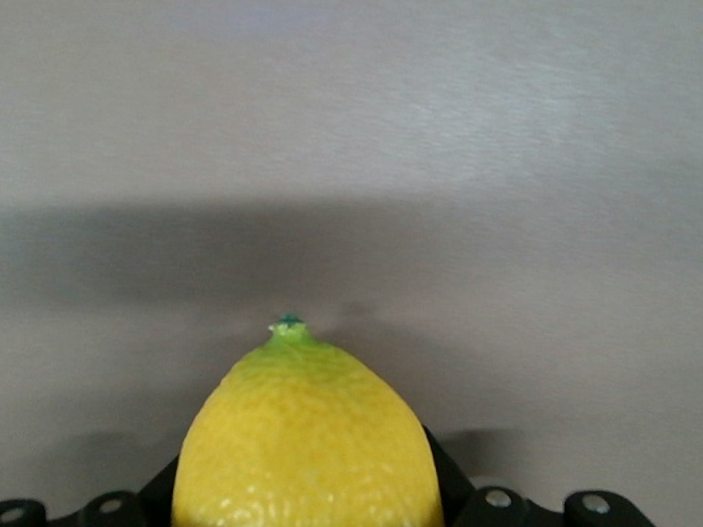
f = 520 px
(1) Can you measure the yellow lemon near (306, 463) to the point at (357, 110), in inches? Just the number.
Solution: 3.5
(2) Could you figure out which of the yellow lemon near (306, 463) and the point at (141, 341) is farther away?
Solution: point at (141, 341)
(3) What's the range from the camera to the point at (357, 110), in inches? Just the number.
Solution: 5.4
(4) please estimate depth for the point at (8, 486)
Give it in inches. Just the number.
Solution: 6.1
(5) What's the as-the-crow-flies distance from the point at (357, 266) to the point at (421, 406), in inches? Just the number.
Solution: 1.8
